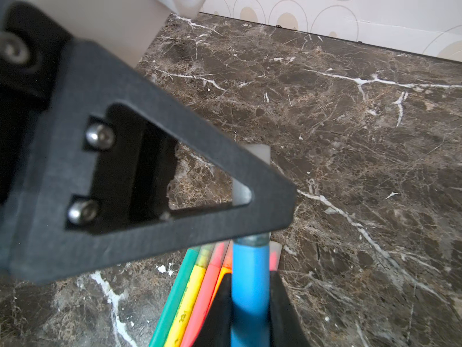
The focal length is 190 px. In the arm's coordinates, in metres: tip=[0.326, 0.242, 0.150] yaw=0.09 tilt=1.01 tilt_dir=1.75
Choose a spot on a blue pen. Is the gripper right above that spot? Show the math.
Blue pen: pixel (250, 279)
Spot straight below the gripper: (251, 283)
Error right in the image ~ 0.002 m
Error up in the image ~ 0.000 m
Image right, in the arm's axes = (cos(yaw), sin(yaw)) = (cos(0.09), sin(0.09)) = (0.996, 0.090)
Image up, in the arm's axes = (-sin(yaw), cos(yaw)) = (-0.090, 0.996)
Move = error right * image right + error up * image up = 0.002 * (0.996, 0.090) + 0.000 * (-0.090, 0.996) = (0.002, 0.000) m
New position = tip + move = (0.326, 0.242) + (0.002, 0.000) = (0.328, 0.242) m
Distance to move = sqrt(0.002**2 + 0.000**2) = 0.002 m
Lined up (within 0.02 m)? 0.002 < 0.02, so yes
